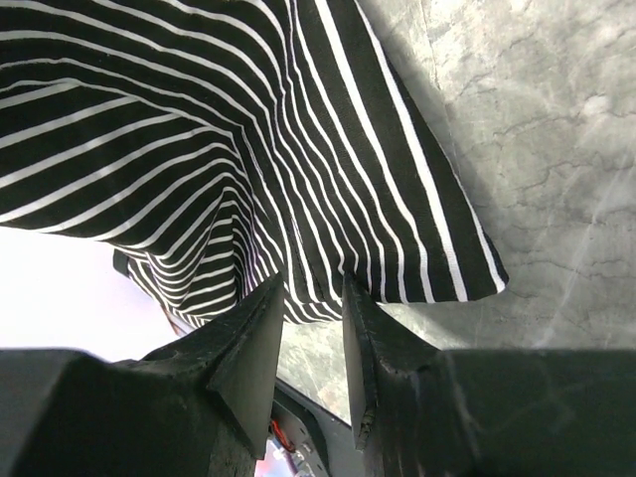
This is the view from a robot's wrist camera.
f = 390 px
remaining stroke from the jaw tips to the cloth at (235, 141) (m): 0.062
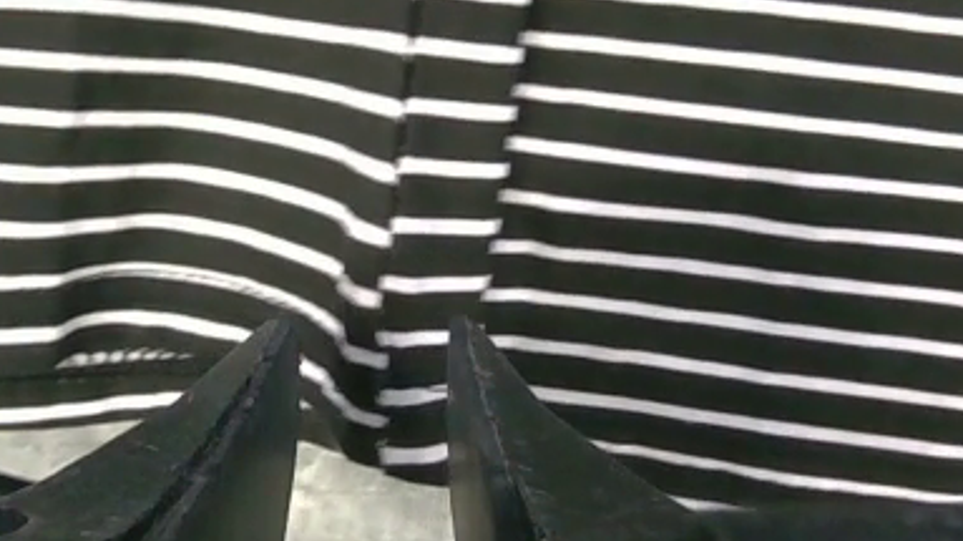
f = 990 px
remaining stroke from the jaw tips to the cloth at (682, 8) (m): 0.062
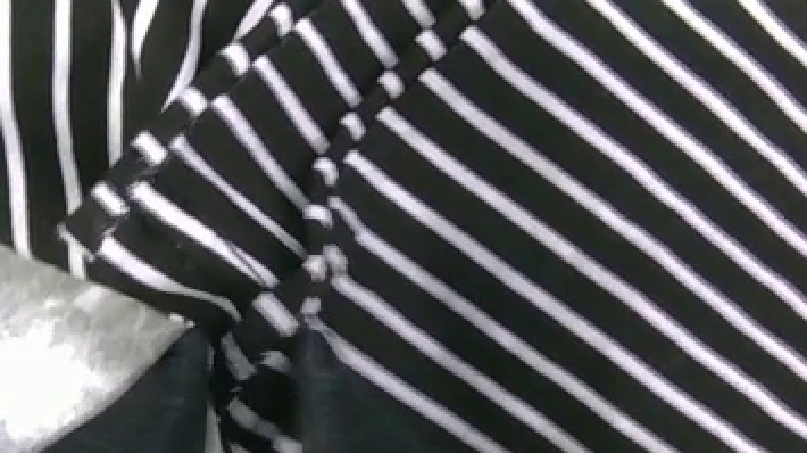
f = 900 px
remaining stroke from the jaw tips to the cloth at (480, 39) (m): 0.048
